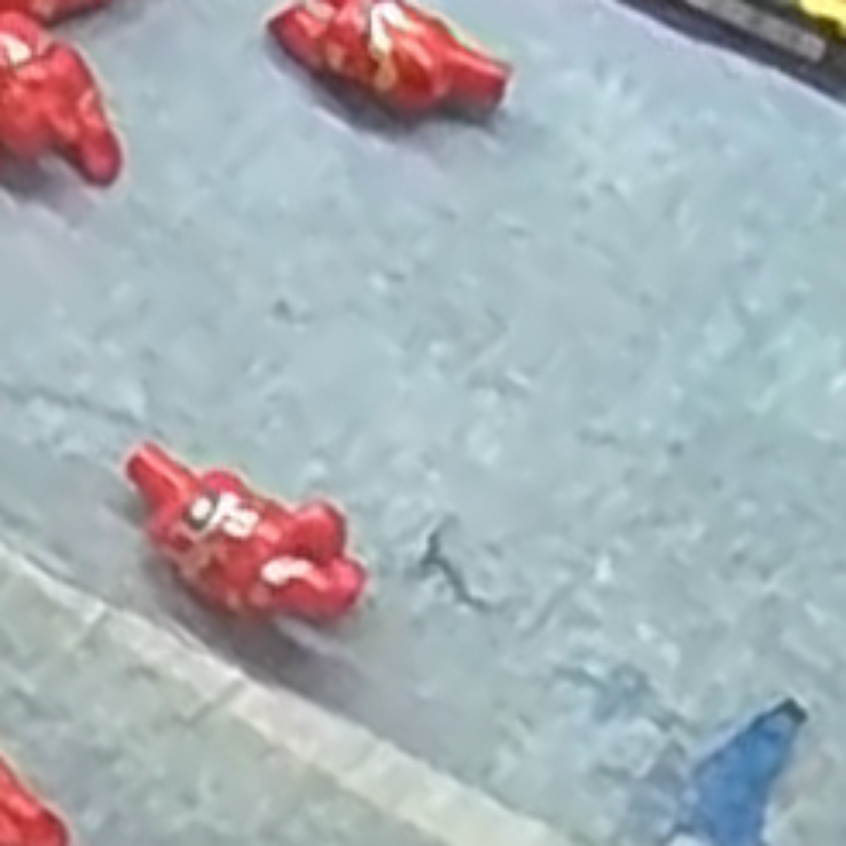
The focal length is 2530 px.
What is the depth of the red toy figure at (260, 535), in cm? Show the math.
Edge pixels: (134, 492), (366, 571)
True size ~ 3.6 cm
Size in pixels = sqrt((366 - 134)**2 + (571 - 492)**2) = 245 px
Depth = focal length * true size / size in pixels = 2530 * 3.6 / 245 = 37.2 cm
